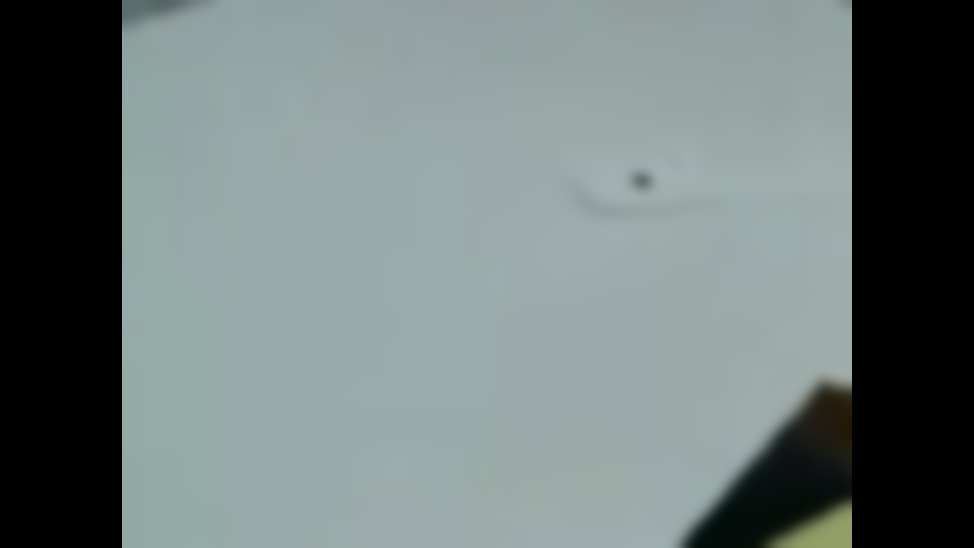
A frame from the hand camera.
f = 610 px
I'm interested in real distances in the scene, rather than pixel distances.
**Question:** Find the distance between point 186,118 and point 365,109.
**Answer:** A straight line from point 186,118 to point 365,109 would be 5.2 inches long.

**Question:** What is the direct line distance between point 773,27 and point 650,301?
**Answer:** The segment joining point 773,27 and point 650,301 has a length of 21.1 inches.

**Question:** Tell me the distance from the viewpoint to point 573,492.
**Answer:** Point 573,492 is at a depth of 6.3 inches.

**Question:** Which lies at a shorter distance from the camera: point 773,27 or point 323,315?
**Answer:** Depth-wise, of point 773,27 and point 323,315, the nearer is point 323,315.

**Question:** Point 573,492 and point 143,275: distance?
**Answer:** The 3D distance between point 573,492 and point 143,275 comes to 8.1 inches.

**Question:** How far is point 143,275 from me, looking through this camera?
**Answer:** The camera is separated from point 143,275 by 9.4 inches.

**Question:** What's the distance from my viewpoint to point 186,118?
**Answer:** Relative to the camera, point 186,118 sits at a depth of 14.6 inches.

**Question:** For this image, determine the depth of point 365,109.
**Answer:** Along the camera's viewing axis, point 365,109 is 14.1 inches out.

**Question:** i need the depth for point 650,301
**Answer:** The depth at point 650,301 is 8.7 inches.

